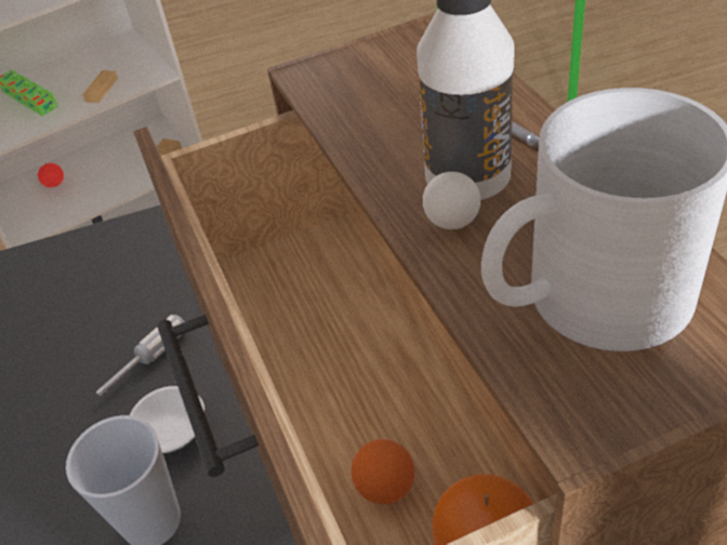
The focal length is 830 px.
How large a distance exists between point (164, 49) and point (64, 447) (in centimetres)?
135.2

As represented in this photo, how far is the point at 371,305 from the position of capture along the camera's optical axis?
0.69 meters

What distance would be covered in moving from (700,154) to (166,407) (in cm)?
60.1

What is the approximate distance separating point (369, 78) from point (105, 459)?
0.40 meters

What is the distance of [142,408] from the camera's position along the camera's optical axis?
2.749ft

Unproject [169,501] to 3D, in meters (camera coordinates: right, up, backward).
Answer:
(-0.171, -0.201, -0.727)

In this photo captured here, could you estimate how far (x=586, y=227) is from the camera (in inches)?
15.17

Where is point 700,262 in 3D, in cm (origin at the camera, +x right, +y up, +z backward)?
(16.2, 0.5, -40.6)

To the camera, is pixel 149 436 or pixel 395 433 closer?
pixel 395 433

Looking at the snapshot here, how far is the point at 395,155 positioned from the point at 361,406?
190mm

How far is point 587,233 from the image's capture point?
1.270ft

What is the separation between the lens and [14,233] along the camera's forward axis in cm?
204.8

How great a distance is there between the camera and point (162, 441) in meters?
0.82

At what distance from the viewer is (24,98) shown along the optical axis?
193.0 centimetres

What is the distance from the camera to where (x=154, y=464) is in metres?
0.68

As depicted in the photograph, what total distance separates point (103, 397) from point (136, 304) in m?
0.13

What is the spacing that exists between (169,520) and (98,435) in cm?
10.1

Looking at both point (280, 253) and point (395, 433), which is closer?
point (395, 433)

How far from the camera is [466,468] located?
57.8cm

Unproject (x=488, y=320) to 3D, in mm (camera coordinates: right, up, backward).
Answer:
(69, -26, -460)
